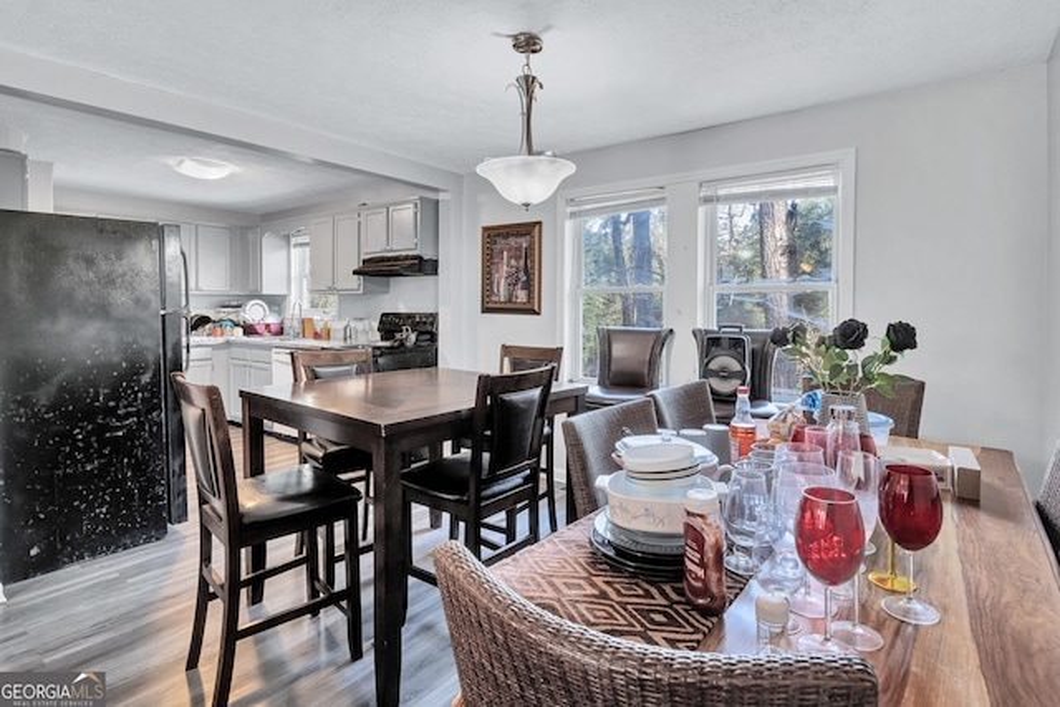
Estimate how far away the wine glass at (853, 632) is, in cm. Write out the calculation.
Endpoints: (852, 451), (858, 651)
Real size ≈ 29.8 cm
Size in the image = √((858 − 852)² + (651 − 451)²) = 200 px
Focal length ≈ 560 px
Depth = focal length × real size ÷ size in the image = 560 × 29.8 ÷ 200 = 83.4 cm
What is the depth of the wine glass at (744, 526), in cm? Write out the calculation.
Endpoints: (749, 463), (739, 575)
Real size ≈ 18.8 cm
Size in the image = √((749 − 739)² + (575 − 463)²) = 112 px
Depth = focal length × real size ÷ size in the image = 560 × 18.8 ÷ 112 = 94.0 cm
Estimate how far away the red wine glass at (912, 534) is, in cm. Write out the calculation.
Endpoints: (911, 464), (911, 624)
Real size ≈ 22.4 cm
Size in the image = 624 − 464 = 160 px
Depth = focal length × real size ÷ size in the image = 560 × 22.4 ÷ 160 = 78.4 cm
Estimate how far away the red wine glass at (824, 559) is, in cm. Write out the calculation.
Endpoints: (828, 486), (828, 653)
Real size ≈ 19.7 cm
Size in the image = 653 − 486 = 167 px
Depth = focal length × real size ÷ size in the image = 560 × 19.7 ÷ 167 = 66.1 cm
